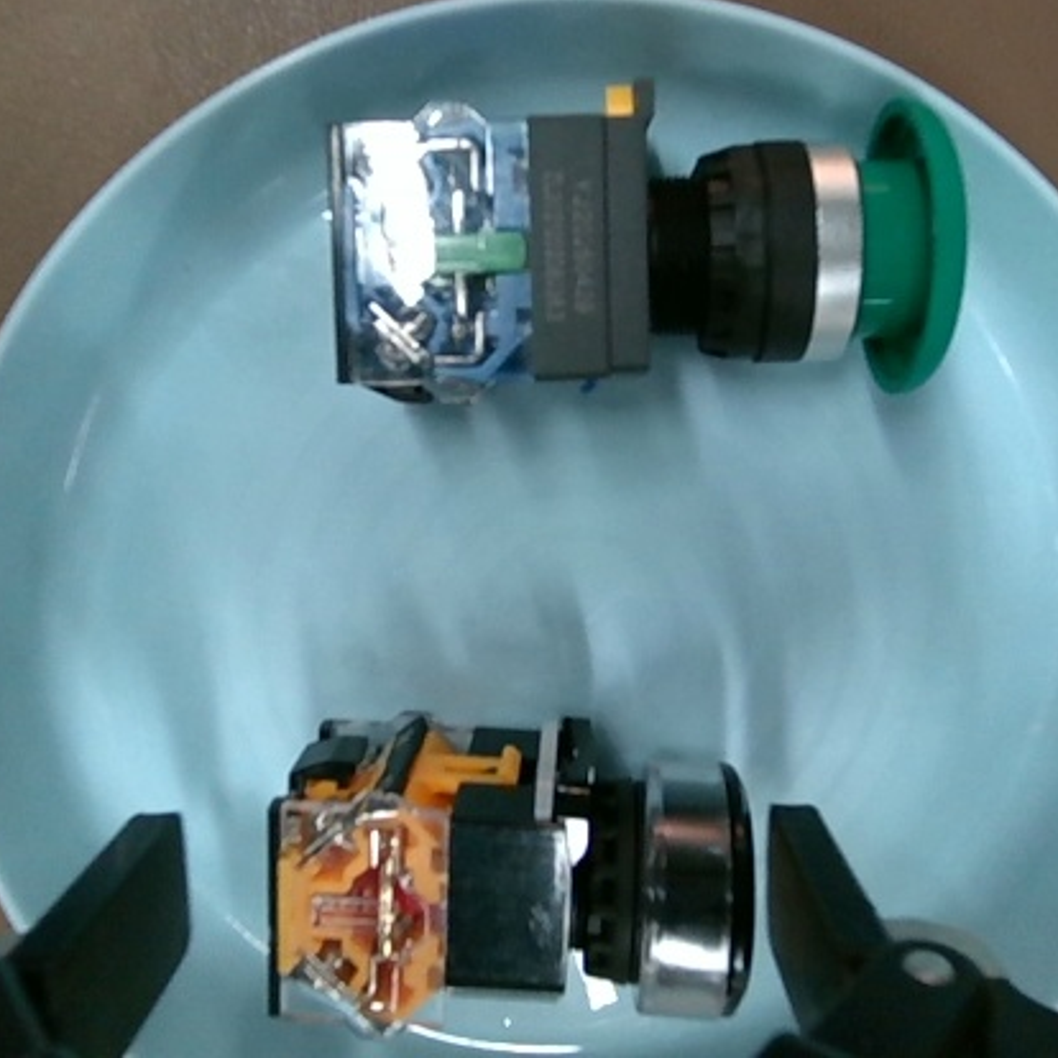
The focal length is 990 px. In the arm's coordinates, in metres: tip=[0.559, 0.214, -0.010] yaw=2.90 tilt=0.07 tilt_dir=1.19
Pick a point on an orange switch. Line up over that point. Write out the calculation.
Orange switch: at (486, 880)
Spot straight below the gripper: (482, 829)
Error right in the image ≈ 0.003 m
Error up in the image ≈ 0.009 m, after correcting for the viewing angle (in raw pixels, the point is below the landing spot)
Image right, in the arm's axes = (cos(yaw), sin(yaw)) = (cos(2.90), sin(2.90)) = (-0.971, 0.239)
Image up, in the arm's axes = (-sin(yaw), cos(yaw)) = (-0.239, -0.971)
Move = error right * image right + error up * image up = 0.003 * (-0.971, 0.239) + 0.009 * (-0.239, -0.971) = (-0.005, -0.008) m
Goal = tip + move = (0.559, 0.214) + (-0.005, -0.008) = (0.554, 0.206) m
Distance to move = sqrt((-0.005)^2 + (-0.008)^2) = 0.009 m
Lined up before the move (within 0.02 m)? 0.009 < 0.02, so yes
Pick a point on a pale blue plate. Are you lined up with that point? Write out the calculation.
Pale blue plate: at (103, 445)
Spot straight below the gripper: (482, 829)
Error right in the image ≈ -0.056 m
Error up in the image ≈ 0.067 m
Image right, in the arm's axes = (cos(yaw), sin(yaw)) = (cos(2.90), sin(2.90)) = (-0.971, 0.239)
Image up, in the arm's axes = (-sin(yaw), cos(yaw)) = (-0.239, -0.971)
Move = error right * image right + error up * image up = -0.056 * (-0.971, 0.239) + 0.067 * (-0.239, -0.971) = (0.038, -0.078) m
Goal = tip + move = (0.559, 0.214) + (0.038, -0.078) = (0.597, 0.136) m
Distance to move = sqrt(0.038^2 + (-0.078)^2) = 0.087 m
Lined up (within 0.02 m)? 0.087 >= 0.02, so no
